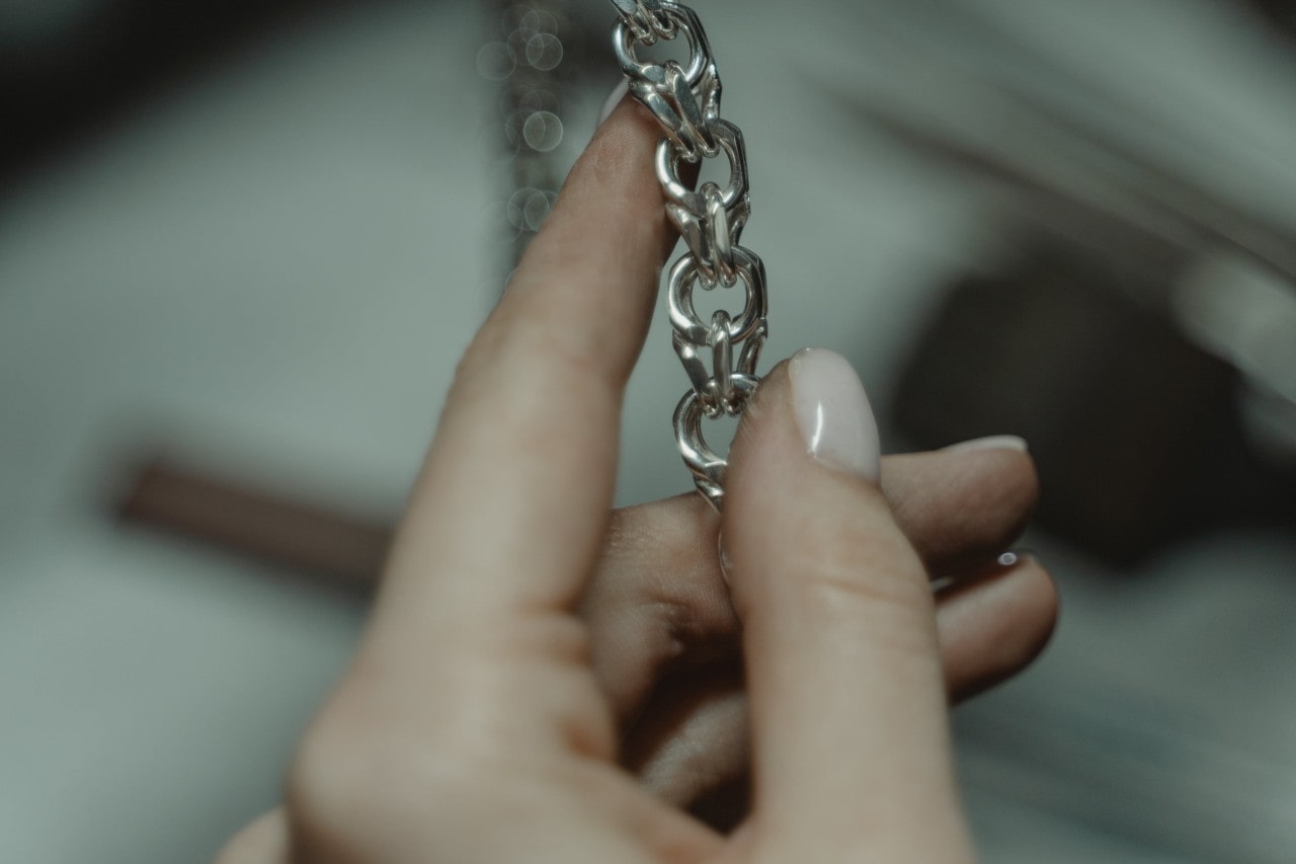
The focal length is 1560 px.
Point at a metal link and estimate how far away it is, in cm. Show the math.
Pixel: (722, 362)
Opposite edges: (718, 309), (729, 414)
Apparent span = √((729 − 718)² + (414 − 309)²) = 106 px
Physical span ≈ 1.0 cm
Distance from the camera = focal length × physical span / apparent span = 1560 × 1.0 / 106 = 14.7 cm
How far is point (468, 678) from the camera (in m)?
0.118
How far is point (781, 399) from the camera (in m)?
0.140
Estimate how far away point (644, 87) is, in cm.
14.2
